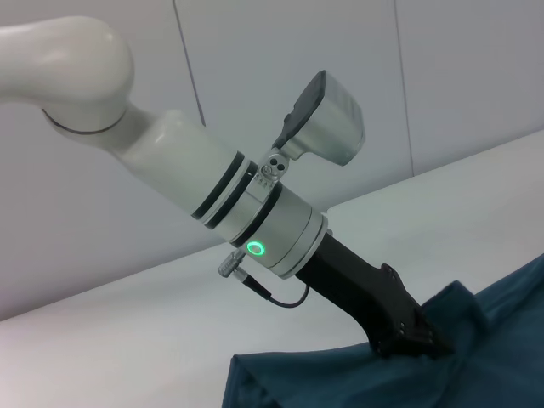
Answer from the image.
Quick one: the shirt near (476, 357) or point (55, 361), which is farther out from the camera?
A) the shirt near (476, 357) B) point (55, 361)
B) point (55, 361)
